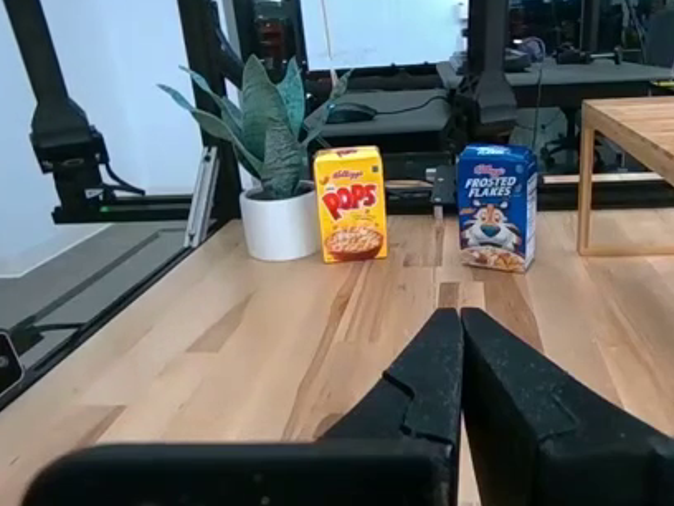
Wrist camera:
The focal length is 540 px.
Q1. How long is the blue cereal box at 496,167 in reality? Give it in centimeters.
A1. 12.9

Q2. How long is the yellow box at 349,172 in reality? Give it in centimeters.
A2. 12.8

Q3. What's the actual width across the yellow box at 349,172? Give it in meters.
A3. 0.071

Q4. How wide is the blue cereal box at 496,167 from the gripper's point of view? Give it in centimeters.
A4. 8.0

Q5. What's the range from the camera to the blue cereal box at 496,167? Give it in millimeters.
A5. 543

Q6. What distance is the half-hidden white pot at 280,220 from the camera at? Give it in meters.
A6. 0.617

